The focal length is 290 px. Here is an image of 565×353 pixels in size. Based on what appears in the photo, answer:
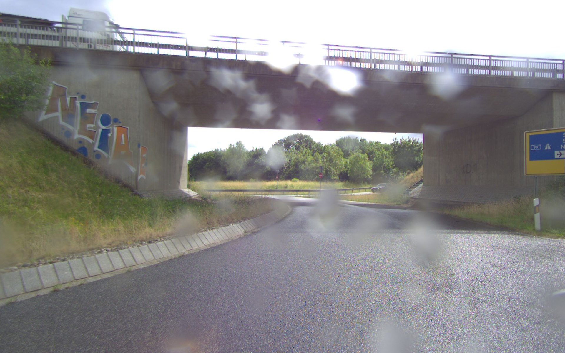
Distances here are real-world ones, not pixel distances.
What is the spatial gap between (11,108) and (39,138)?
1.12m

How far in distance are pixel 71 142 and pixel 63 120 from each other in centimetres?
89

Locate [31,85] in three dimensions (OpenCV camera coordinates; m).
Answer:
(-8.58, -3.03, 9.83)

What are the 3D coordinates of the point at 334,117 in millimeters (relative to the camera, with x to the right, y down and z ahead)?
(3263, -3834, 18834)

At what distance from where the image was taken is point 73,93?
12.0m

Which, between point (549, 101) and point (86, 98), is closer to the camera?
point (86, 98)

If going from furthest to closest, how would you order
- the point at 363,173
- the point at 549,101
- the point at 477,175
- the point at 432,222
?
the point at 363,173 → the point at 477,175 → the point at 549,101 → the point at 432,222

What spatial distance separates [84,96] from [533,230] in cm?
1705

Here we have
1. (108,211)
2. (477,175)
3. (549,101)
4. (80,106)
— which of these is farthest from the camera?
(477,175)

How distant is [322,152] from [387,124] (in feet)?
185

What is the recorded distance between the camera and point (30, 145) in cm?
926

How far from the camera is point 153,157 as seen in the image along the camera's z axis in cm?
1502

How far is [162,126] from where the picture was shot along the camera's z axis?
54.9 ft

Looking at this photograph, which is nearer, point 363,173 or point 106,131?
point 106,131

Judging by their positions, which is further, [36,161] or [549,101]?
[549,101]

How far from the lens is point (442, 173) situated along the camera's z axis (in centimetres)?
2377

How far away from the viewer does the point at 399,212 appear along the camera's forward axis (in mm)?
13648

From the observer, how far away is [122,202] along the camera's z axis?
9496mm

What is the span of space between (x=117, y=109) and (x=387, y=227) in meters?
11.6

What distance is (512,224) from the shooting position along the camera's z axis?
10.1m

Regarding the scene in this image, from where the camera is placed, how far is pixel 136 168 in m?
12.5

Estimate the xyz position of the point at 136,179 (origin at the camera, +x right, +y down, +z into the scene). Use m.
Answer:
(-6.43, 0.03, 12.55)

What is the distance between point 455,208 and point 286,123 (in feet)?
39.1
